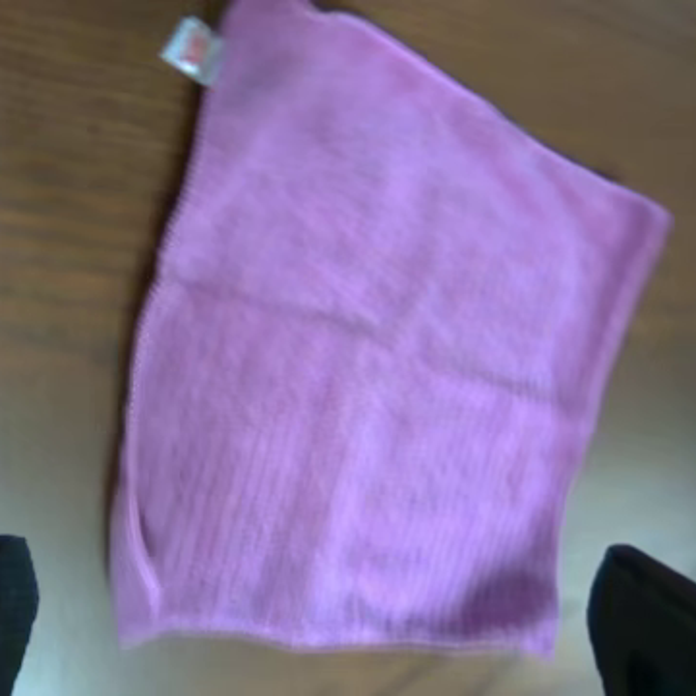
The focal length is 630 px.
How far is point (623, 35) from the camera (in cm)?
39.4
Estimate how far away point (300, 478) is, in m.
0.310
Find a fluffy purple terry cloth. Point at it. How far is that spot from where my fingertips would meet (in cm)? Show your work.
Where the fingertips would meet: pixel (302, 571), depth ≈ 9.5 cm
Fluffy purple terry cloth: pixel (405, 261), depth ≈ 32.5 cm
Ahead = object depth - fingertip depth = 32.5 - 9.5 = 23.0 cm
Right of the fingertips ≈ 5.1 cm
Down from the fingertips ≈ -7.9 cm
Distance = √(ahead² + right² + down²) = √(23.0² + 5.1² + (-7.9)²) = 24.8 cm
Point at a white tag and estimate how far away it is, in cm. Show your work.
Pixel: (194, 47)
Edge pixels: (174, 35), (218, 63)
Size in the image = √((218 - 174)² + (63 - 35)²) = 52 px
True size ≈ 2.1 cm
Distance from the camera = focal length · true size / size in the image = 630 · 2.1 / 52 = 25.4 cm
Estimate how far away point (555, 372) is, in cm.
38.6
